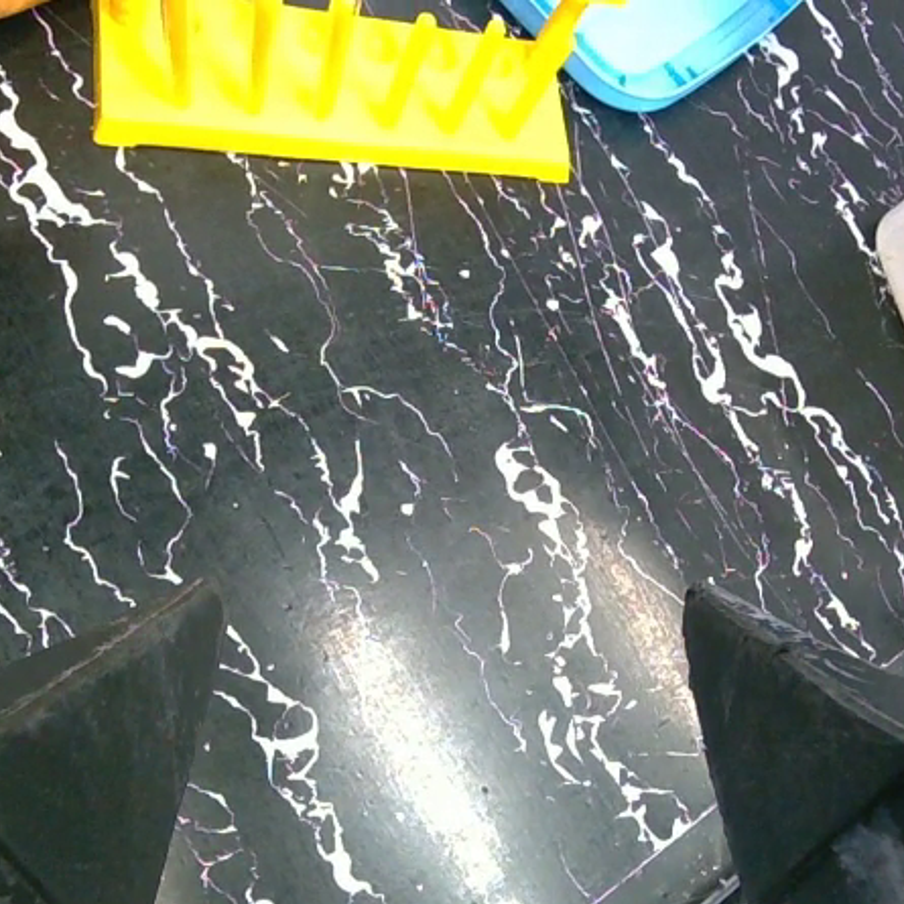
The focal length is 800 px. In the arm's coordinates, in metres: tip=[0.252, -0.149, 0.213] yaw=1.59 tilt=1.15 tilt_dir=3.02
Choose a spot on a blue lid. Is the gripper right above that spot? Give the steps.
Blue lid: at (647, 51)
Spot straight below the gripper: (306, 657)
Gap right in the image ≈ 0.175 m
Gap up in the image ≈ 0.353 m
Image right, in the arm's axes = (cos(yaw), sin(yaw)) = (cos(1.59), sin(1.59)) = (-0.019, 1.000)
Image up, in the arm's axes = (-sin(yaw), cos(yaw)) = (-1.000, -0.019)
Move = gap right · image right + gap up · image up = 0.175 · (-0.019, 1.000) + 0.353 · (-1.000, -0.019) = (-0.356, 0.168) m
Goal = tip + move = (0.252, -0.149) + (-0.356, 0.168) = (-0.104, 0.019) m
Distance to move = √((-0.356)² + 0.168²) = 0.394 m
Lined up (within 0.02 m)? 0.394 ≥ 0.02, so no
